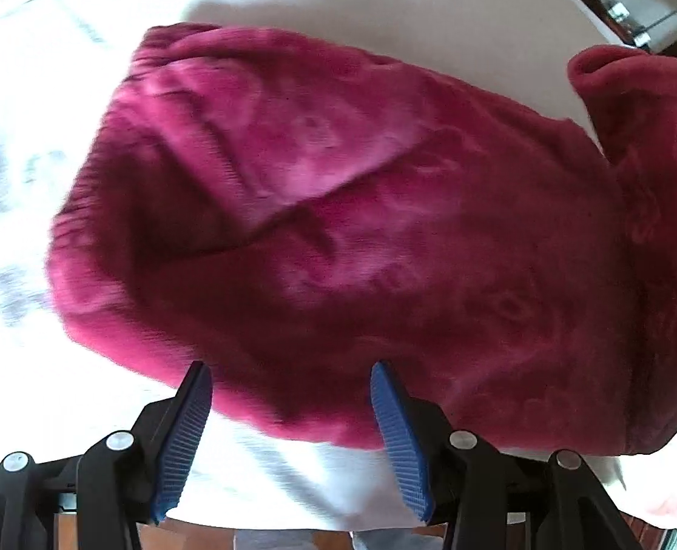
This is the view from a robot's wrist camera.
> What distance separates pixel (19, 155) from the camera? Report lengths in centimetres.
14.1 cm.
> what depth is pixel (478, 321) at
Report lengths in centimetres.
Pixel (478, 321) sits about 17.4 cm away.
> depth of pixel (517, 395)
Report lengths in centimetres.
Approximately 17.5 cm.
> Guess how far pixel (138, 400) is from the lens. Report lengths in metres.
Roughly 0.148 m from the viewpoint.
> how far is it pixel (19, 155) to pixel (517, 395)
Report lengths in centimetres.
Roughly 29.5 cm.
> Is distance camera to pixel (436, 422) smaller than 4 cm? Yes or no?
no
